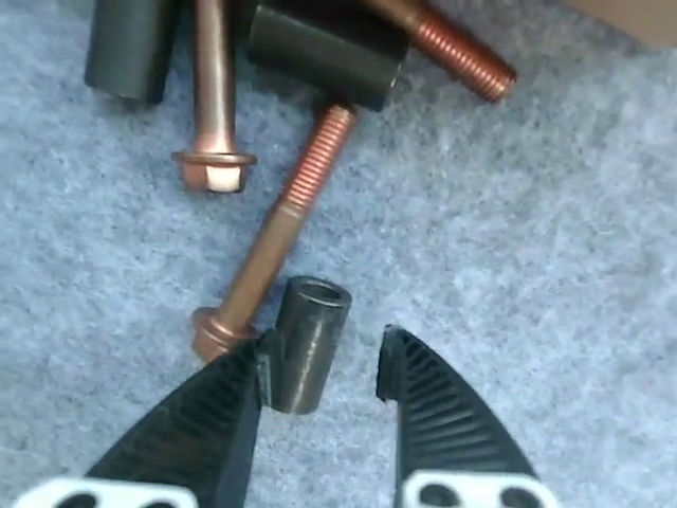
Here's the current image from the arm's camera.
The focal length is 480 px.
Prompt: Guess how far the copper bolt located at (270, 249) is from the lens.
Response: about 12.8 cm

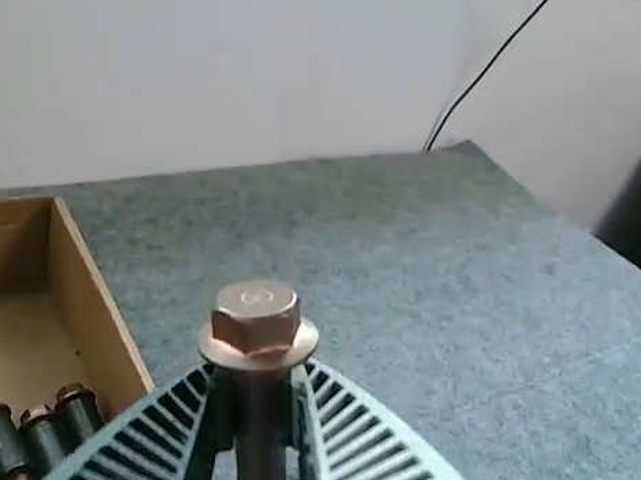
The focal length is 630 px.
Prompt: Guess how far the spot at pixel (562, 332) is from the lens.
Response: about 50.1 cm

